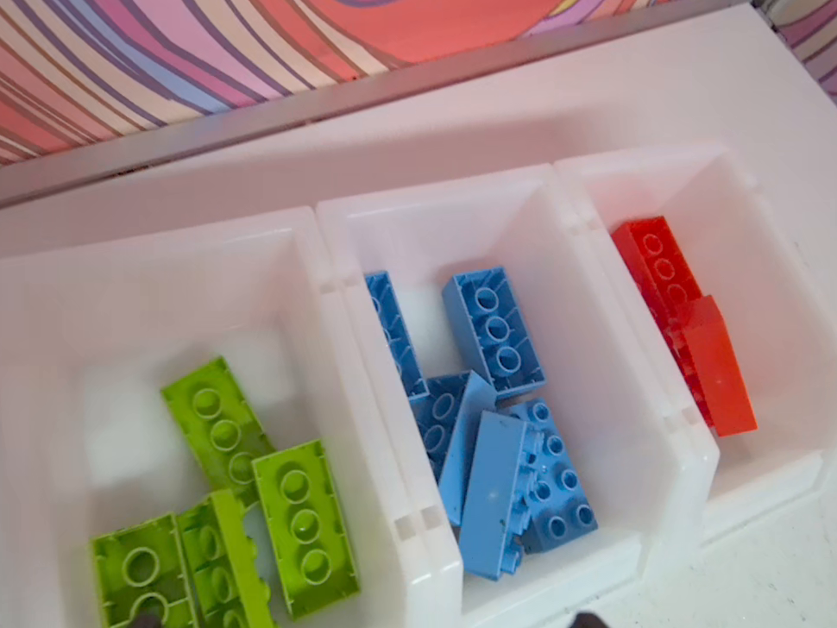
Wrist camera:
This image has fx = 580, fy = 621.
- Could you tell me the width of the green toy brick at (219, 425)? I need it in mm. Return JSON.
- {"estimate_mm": 30}
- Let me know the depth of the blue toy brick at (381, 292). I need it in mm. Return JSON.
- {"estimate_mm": 293}
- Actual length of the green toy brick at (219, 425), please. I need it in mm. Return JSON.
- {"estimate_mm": 59}
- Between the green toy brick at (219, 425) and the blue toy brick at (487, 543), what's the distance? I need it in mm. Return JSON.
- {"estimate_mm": 125}
